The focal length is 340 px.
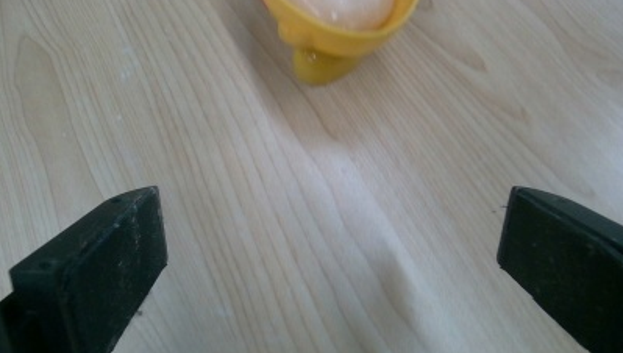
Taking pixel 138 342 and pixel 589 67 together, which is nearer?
pixel 138 342

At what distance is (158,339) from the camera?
14.4 centimetres

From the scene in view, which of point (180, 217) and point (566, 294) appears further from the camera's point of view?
point (180, 217)

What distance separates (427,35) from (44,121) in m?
0.218

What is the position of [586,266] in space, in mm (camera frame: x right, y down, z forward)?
(54, 18, 68)

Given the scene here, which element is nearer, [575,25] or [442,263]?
[442,263]

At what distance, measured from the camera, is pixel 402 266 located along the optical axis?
0.155m

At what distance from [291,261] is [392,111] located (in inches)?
3.68

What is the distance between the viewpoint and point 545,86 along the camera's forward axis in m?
0.186

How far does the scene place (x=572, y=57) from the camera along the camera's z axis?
19.3cm

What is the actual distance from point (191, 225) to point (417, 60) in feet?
0.492

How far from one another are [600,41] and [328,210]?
0.185 meters

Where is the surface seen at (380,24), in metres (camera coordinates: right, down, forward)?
(0.029, -0.065, 0.147)

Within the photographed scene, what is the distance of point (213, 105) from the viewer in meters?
0.182

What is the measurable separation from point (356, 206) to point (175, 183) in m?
0.090

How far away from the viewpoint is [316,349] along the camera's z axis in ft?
0.471

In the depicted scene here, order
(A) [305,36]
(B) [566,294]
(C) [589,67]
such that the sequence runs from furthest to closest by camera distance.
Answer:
1. (C) [589,67]
2. (A) [305,36]
3. (B) [566,294]

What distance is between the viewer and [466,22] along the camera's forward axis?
20.1cm

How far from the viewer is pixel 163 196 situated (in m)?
0.165

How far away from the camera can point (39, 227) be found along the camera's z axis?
160mm

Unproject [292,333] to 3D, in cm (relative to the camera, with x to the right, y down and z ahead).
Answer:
(-0.8, 6.8, 14.5)

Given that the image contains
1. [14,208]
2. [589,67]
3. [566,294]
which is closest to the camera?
[566,294]

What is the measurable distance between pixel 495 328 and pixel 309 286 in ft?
0.269
